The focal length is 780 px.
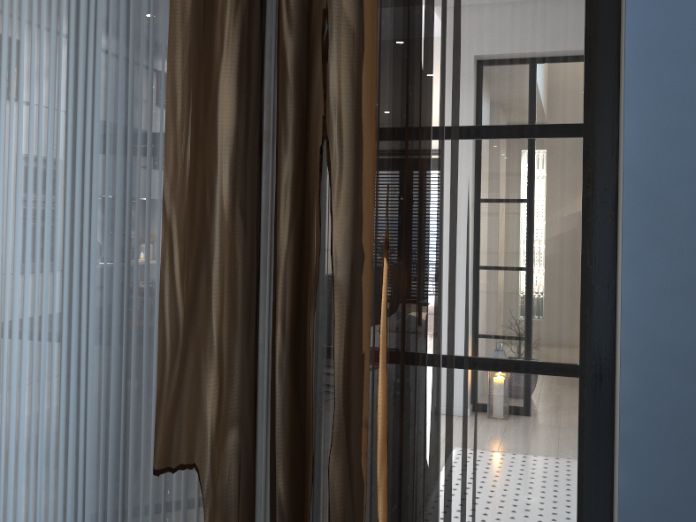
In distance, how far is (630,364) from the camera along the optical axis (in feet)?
5.88

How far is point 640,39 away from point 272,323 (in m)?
1.04

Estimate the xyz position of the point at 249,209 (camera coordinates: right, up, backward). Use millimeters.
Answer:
(-194, 103, -1541)

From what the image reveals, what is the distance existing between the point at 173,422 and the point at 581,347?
86cm

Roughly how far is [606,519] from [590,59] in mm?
968

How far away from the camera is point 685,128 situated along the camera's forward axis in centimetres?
174

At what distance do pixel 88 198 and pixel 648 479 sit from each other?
1389 mm

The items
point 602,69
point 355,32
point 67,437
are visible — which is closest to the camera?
point 355,32

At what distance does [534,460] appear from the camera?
174 centimetres

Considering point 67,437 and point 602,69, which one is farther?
point 67,437

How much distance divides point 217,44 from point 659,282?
1.09 meters

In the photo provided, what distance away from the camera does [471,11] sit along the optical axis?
1741 mm

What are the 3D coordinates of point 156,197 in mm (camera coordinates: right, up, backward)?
(-418, 138, -1694)

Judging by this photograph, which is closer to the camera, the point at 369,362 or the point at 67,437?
the point at 369,362

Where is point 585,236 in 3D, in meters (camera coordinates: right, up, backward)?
(0.50, 0.05, -1.69)

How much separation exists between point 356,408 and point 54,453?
0.74 meters

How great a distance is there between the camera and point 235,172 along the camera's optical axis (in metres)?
1.53

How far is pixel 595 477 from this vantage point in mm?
1700

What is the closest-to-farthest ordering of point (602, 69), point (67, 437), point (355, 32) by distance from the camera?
point (355, 32), point (602, 69), point (67, 437)

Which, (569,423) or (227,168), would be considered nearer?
(227,168)

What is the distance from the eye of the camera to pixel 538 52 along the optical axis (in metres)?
1.71

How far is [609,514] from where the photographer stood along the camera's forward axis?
1.69m

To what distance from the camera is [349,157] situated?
4.95 feet
